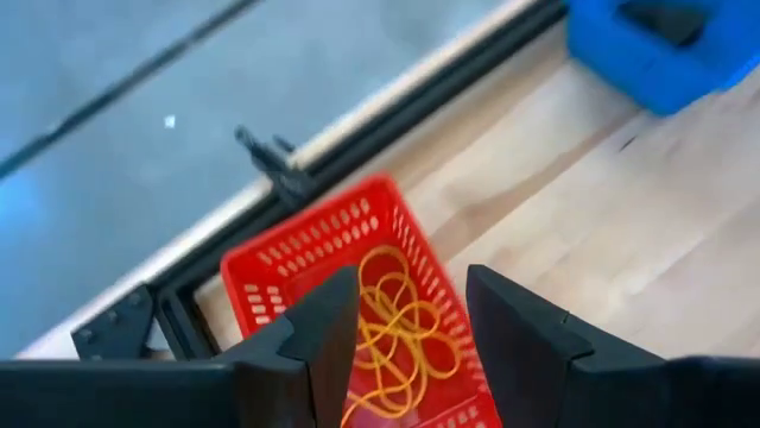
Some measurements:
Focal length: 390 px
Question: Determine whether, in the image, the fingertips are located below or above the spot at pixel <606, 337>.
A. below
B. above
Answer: B

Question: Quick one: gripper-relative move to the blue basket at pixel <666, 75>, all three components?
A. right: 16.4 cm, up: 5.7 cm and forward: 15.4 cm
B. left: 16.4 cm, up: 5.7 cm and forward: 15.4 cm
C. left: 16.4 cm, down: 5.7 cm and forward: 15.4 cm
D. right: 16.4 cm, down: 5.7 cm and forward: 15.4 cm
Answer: A

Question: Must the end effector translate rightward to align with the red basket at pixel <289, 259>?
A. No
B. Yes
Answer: A

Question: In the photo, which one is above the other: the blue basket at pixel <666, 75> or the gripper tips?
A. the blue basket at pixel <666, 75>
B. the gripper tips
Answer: A

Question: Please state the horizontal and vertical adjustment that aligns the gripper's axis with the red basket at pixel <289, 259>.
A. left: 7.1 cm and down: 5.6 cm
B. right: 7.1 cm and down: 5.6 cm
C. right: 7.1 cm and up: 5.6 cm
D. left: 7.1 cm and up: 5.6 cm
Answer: A

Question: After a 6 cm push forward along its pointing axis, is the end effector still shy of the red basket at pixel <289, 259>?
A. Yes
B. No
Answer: A

